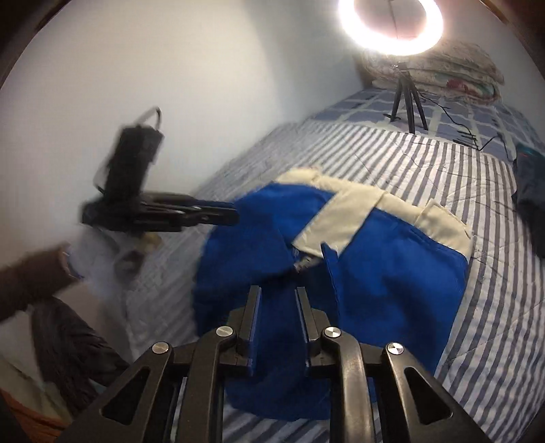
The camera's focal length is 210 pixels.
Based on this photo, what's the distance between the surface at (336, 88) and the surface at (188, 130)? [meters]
about 0.626 meters
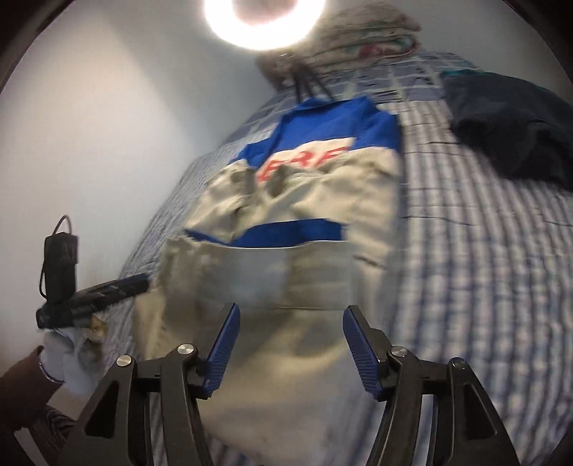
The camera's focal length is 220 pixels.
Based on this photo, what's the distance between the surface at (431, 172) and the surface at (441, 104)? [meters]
about 0.241 meters
